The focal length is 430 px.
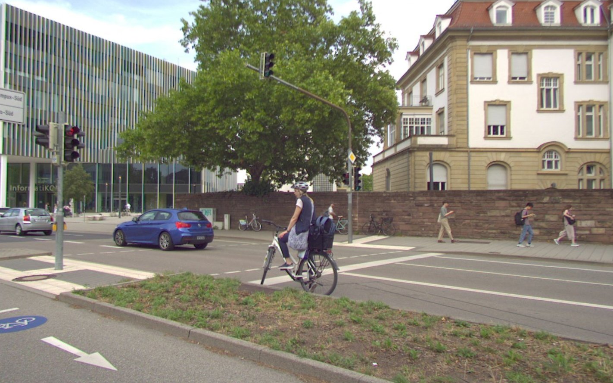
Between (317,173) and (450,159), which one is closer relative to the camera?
(317,173)

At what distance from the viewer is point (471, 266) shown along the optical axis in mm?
12130

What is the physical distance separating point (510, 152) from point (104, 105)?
59507mm

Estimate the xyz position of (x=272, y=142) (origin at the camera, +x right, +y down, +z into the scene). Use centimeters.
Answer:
(-187, -260, 2355)

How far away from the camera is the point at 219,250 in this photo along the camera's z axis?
47.9 feet

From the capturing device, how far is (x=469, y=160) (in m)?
35.1

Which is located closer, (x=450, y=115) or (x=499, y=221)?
(x=499, y=221)

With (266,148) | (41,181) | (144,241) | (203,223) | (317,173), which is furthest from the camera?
(41,181)

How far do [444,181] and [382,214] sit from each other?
47.6 feet

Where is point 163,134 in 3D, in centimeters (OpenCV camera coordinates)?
(-763, -297, 2233)

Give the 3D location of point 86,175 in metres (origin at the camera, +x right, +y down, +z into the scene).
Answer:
(-25.25, -1.79, 47.16)

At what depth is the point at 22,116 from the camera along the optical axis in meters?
12.2

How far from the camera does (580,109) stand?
3608 centimetres

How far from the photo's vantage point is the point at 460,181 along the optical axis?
35.1 metres

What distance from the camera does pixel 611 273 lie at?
11.5 meters

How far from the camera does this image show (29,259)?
10737mm

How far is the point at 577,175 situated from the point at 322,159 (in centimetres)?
2147

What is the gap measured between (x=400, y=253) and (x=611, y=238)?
30.9 ft

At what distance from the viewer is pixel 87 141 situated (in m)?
64.6

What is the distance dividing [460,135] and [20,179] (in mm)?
65229

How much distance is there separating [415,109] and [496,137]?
7562mm

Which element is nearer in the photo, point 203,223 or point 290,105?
point 203,223

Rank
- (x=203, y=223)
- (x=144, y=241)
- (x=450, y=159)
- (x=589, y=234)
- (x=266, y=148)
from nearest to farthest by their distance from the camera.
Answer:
(x=203, y=223), (x=144, y=241), (x=589, y=234), (x=266, y=148), (x=450, y=159)
